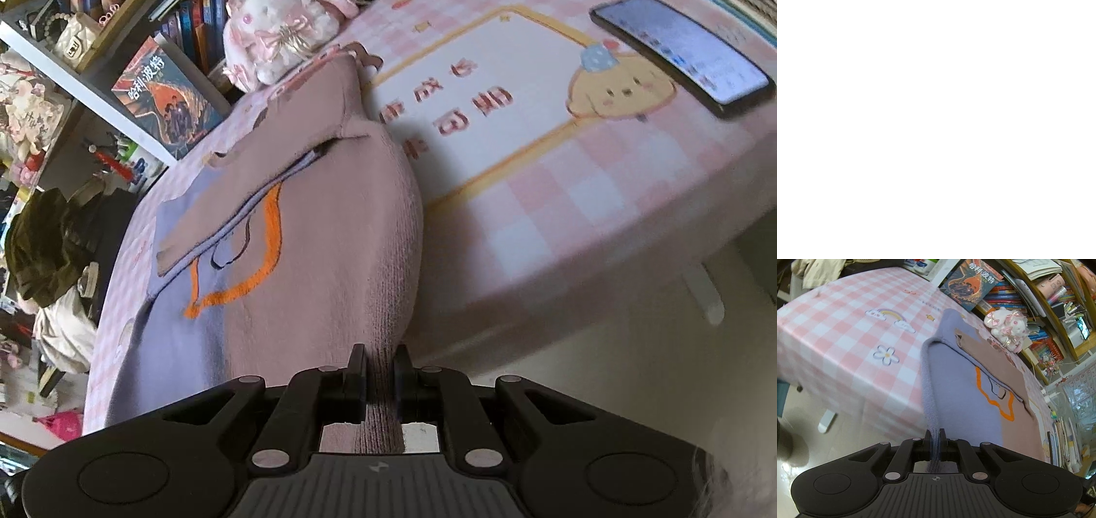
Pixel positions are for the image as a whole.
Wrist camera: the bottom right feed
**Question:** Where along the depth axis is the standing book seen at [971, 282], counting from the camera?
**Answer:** approx. 45.9 cm

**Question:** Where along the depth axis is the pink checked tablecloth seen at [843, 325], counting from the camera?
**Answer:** approx. 17.8 cm

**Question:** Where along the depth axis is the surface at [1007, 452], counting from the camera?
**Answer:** approx. 8.1 cm

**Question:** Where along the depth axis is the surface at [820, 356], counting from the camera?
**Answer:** approx. 14.2 cm

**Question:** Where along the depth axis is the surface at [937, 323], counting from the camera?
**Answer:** approx. 33.3 cm

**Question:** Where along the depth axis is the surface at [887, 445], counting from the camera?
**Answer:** approx. 8.9 cm

